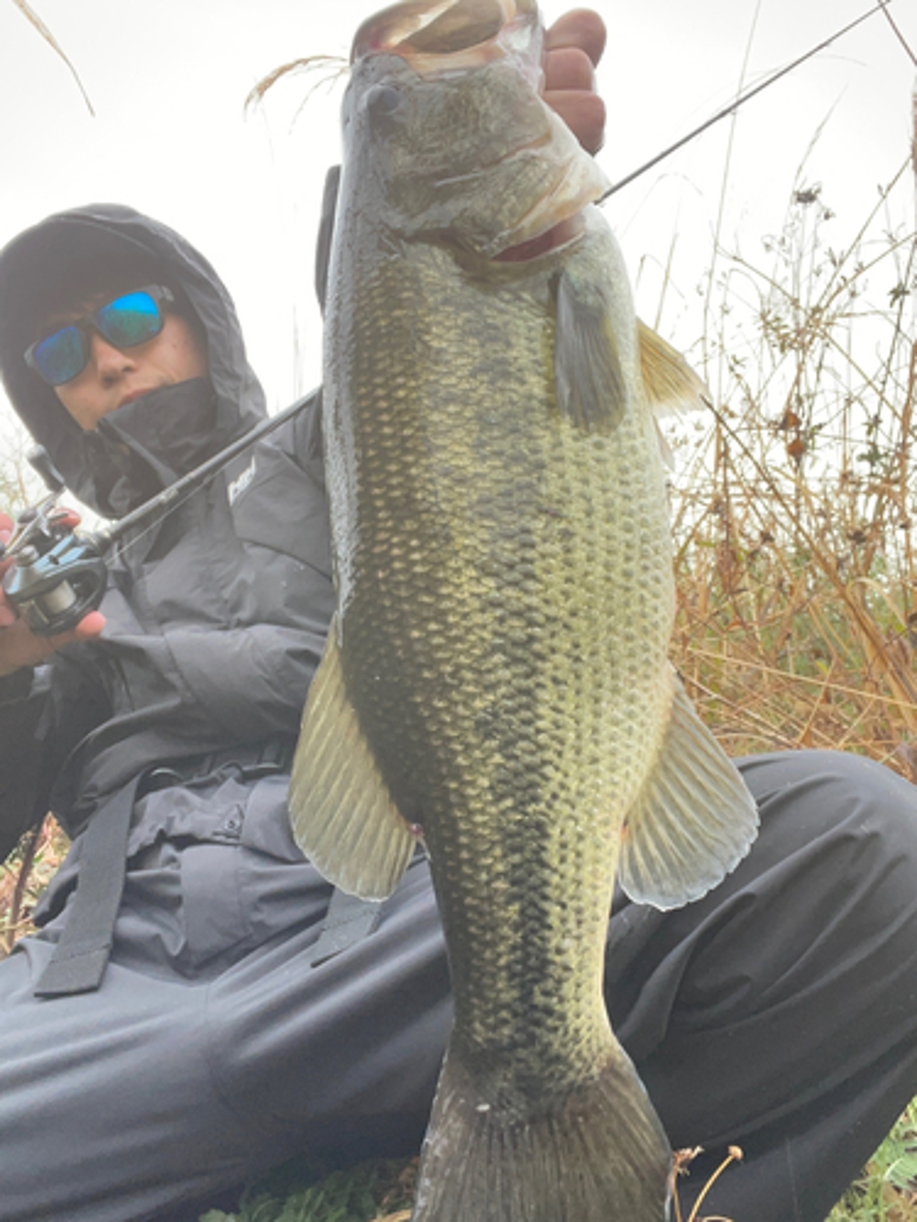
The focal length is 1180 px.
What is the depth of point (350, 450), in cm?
52.0
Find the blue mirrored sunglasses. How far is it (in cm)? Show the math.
Pixel: (108, 323)
Edges: (30, 367), (172, 294)
Size in the image = sqrt((172 - 30)**2 + (367 - 294)**2) = 160 px
True size ~ 13.2 cm
Depth = focal length * true size / size in the image = 1180 * 13.2 / 160 = 97.3 cm
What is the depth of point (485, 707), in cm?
49.3
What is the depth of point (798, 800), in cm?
60.6
